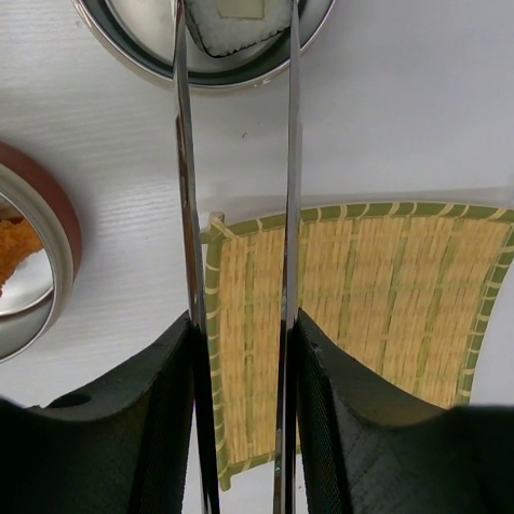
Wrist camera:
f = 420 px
In normalised coordinates running from -1 at the left edge to +1 at the right edge, is the red-walled tin at (61, 230)'s horizontal coordinate positive or negative?
negative
Would rotating the camera to the left push the open silver tin at (141, 57) further from the centre of view?
no
